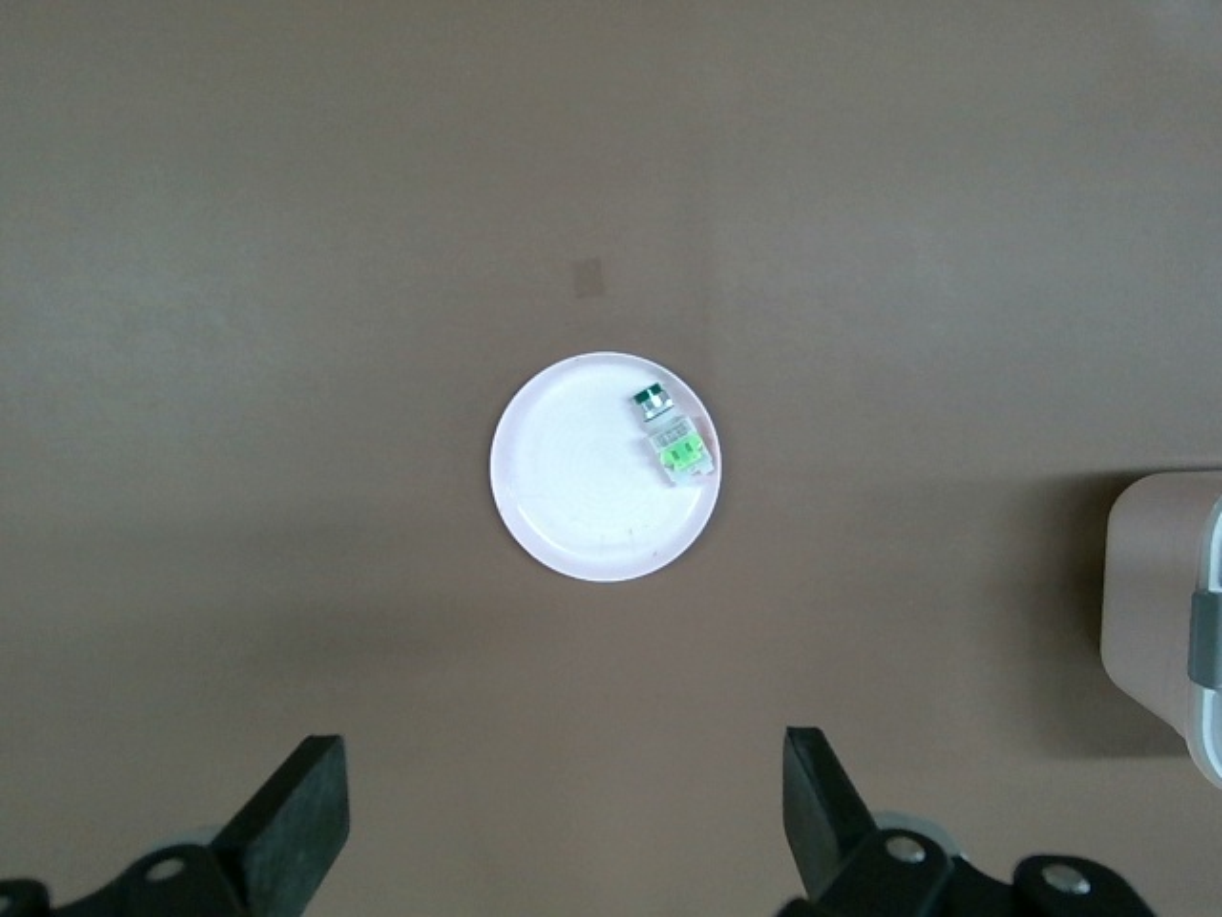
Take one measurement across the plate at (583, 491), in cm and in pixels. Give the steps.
Physical size ≈ 18.5 cm
Edge pixels: (606, 354), (606, 581)
Size in pixels = 581 − 354 = 227 px
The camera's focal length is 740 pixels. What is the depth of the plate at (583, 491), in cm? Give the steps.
Depth = focal length × physical size / size in pixels = 740 × 18.5 / 227 = 60.3 cm
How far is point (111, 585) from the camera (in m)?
0.605
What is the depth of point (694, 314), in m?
0.600
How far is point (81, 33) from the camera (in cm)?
56.1
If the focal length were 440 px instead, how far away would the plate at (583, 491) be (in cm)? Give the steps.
Depth = focal length × physical size / size in pixels = 440 × 18.5 / 227 = 35.9 cm
